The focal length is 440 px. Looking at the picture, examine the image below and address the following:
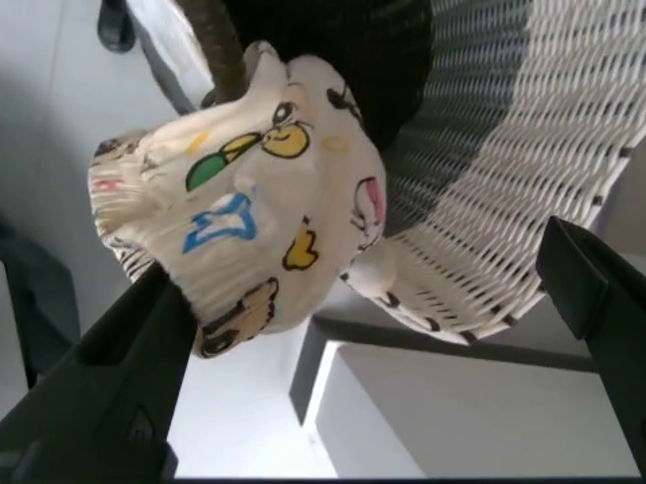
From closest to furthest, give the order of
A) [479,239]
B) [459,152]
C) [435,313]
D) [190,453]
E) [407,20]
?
1. [435,313]
2. [479,239]
3. [459,152]
4. [407,20]
5. [190,453]

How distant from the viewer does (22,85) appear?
550 mm

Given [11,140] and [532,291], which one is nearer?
[532,291]

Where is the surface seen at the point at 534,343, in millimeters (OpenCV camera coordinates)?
(443, 212, 883)

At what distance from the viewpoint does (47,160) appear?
0.575m

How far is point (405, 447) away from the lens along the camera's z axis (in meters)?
0.428

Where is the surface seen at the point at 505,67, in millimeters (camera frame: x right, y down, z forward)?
(174, -166, 402)

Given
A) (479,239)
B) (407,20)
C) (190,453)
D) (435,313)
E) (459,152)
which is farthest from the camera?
(190,453)

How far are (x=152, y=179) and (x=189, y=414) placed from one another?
63.7cm

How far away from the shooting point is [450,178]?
0.410 metres

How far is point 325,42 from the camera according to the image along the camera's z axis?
1.885 ft

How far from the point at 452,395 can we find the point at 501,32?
43.3cm

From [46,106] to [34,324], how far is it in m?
0.307

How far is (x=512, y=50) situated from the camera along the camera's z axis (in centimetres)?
39.6

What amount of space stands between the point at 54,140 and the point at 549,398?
2.576 ft

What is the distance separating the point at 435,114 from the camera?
0.485 metres

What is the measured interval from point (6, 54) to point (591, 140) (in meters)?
0.641

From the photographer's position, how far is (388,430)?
457mm

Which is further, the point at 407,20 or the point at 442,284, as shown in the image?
the point at 407,20

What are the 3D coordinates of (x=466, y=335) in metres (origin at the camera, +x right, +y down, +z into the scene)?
(0.090, 0.059, 0.269)

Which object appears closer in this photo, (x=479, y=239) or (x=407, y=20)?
(x=479, y=239)

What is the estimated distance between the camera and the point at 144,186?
0.161m

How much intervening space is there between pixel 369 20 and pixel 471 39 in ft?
0.506
